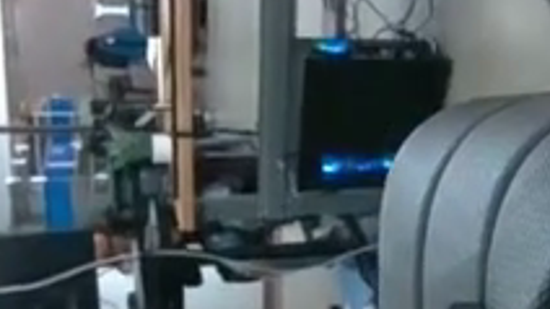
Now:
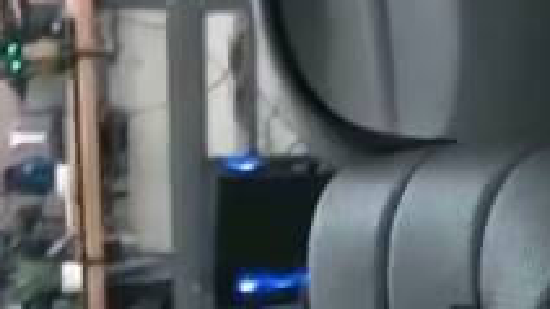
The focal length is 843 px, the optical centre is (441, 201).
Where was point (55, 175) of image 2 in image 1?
[147, 47]
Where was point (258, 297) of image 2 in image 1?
[339, 178]
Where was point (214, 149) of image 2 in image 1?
[302, 29]
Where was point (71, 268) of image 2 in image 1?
[161, 139]
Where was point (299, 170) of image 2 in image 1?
[386, 55]
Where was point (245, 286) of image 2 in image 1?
[327, 168]
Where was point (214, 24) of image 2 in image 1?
out of view
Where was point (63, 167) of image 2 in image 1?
[155, 39]
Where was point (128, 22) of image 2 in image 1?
out of view
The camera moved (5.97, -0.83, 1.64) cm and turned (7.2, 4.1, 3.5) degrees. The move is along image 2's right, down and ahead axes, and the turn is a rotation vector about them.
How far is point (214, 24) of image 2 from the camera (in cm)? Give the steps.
In image 1: out of view, so can't triangulate
Estimated depth: about 298.4 cm
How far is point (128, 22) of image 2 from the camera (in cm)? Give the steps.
In image 1: out of view, so can't triangulate
Estimated depth: about 281.5 cm
